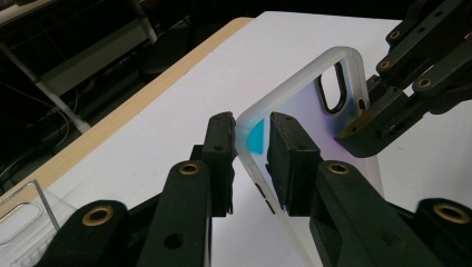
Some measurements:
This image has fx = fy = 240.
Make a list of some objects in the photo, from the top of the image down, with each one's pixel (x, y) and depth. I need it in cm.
clear plastic box: [300, 97]; 12.1 cm
clear plastic box: [30, 216]; 32.8 cm

